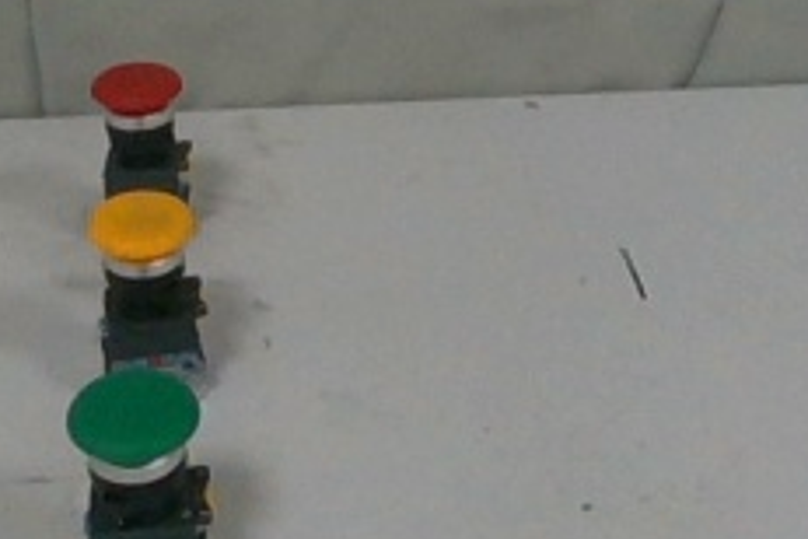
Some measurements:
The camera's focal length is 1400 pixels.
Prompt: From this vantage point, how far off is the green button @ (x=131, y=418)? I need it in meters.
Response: roughly 0.395 meters

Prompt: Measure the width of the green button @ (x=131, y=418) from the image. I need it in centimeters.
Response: roughly 3.7 centimeters

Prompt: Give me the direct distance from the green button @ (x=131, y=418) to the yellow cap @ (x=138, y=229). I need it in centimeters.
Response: roughly 10.4 centimeters

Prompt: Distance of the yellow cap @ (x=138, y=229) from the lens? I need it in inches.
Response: roughly 19.1 inches

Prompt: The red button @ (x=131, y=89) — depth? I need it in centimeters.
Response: roughly 57.9 centimeters

